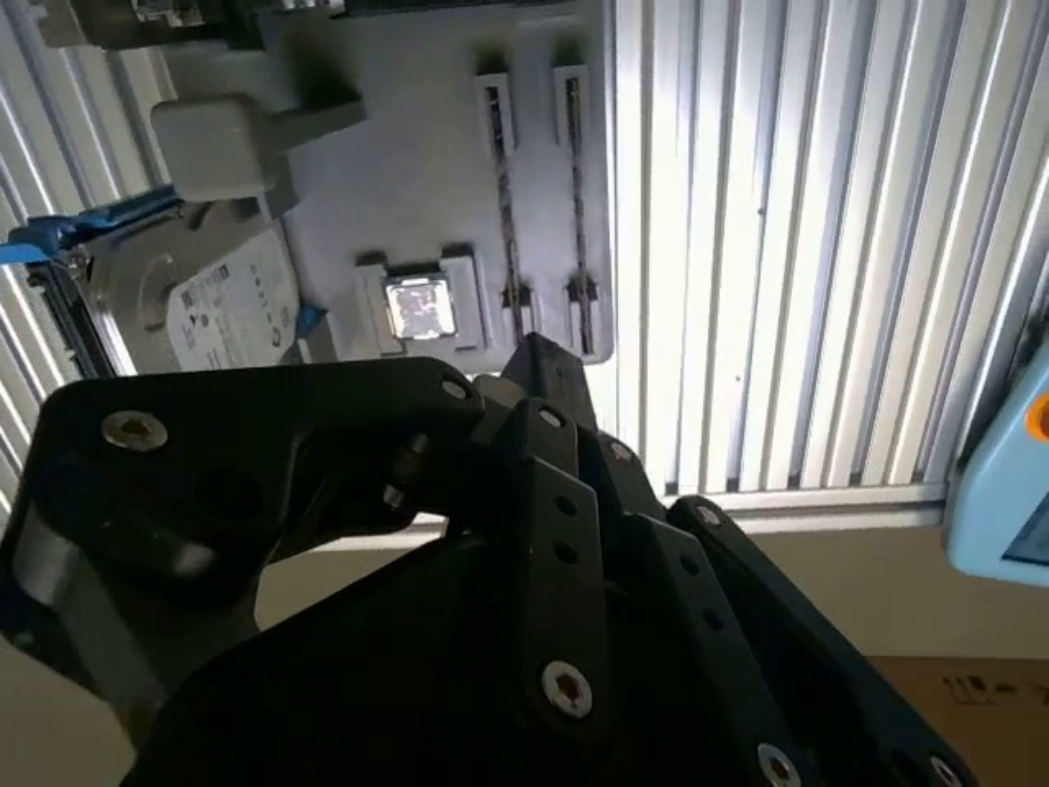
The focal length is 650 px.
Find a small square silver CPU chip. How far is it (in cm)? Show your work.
Location: (417, 299)
Edges: (415, 277), (424, 339)
Size in the image = √((424 − 415)² + (339 − 277)²) = 63 px
Actual size ≈ 3.4 cm
Depth = focal length × actual size / size in the image = 650 × 3.4 / 63 = 35.1 cm
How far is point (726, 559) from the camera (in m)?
0.10
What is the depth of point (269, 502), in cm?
7.3
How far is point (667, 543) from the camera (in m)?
0.09
